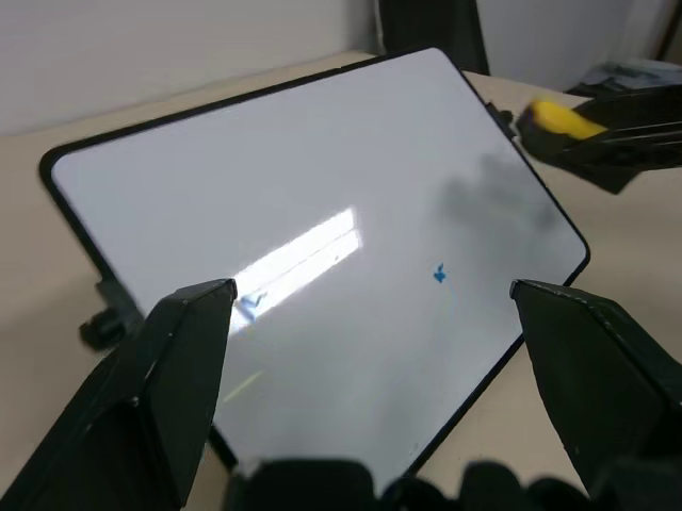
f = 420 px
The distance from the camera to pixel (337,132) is 9 inches.
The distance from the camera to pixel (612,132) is 8 inches.
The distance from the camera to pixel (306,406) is 7 inches.
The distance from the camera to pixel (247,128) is 8 inches.
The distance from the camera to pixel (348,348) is 7 inches.
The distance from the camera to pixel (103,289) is 6 inches.
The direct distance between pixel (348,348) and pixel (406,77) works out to 8 inches.
